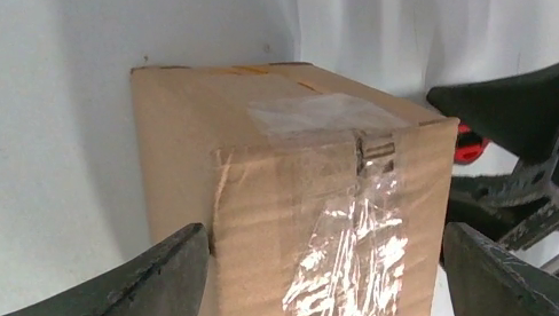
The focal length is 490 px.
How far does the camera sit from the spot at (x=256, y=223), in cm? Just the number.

15.2

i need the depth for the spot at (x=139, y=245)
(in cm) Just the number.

27.0

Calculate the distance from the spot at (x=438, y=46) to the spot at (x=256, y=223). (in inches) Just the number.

9.5

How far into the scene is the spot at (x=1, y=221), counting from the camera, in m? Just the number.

0.231

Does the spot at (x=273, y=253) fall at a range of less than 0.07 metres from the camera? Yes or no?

no

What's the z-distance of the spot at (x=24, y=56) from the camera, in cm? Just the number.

21.5

